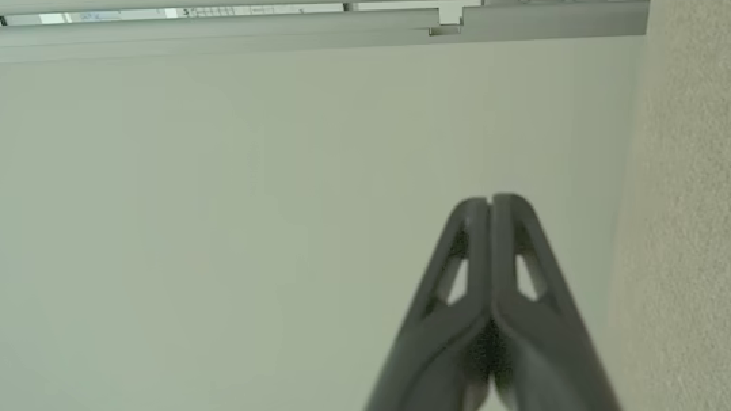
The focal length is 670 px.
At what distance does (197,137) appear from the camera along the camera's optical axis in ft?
2.517

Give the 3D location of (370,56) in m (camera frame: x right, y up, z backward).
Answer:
(0.006, 0.157, -0.697)

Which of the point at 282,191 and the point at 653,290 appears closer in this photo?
the point at 653,290

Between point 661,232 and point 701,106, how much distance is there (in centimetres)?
8.9

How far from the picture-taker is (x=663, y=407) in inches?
13.98

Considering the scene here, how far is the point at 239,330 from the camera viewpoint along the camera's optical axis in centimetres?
95.1

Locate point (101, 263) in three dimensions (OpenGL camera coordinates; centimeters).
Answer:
(-32.3, -7.1, -88.7)

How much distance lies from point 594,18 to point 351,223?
375 millimetres

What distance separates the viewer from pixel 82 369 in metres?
1.014

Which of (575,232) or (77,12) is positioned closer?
(77,12)

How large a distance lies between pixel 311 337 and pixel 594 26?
56.3 centimetres

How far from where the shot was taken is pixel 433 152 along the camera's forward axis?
0.764 metres

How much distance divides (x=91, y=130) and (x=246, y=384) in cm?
44.1

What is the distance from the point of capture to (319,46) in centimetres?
68.4

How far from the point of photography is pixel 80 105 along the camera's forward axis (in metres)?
0.753

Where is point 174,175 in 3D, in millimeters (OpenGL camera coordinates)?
(-215, 35, -801)

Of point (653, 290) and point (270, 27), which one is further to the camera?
point (270, 27)

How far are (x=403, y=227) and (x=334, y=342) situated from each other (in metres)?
0.226

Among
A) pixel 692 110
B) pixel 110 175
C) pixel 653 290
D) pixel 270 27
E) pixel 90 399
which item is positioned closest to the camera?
pixel 692 110

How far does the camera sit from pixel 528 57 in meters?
0.687

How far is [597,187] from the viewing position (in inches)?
30.83

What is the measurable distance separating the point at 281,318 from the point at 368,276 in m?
0.139

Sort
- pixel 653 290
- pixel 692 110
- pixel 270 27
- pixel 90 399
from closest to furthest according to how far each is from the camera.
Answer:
pixel 692 110, pixel 653 290, pixel 270 27, pixel 90 399
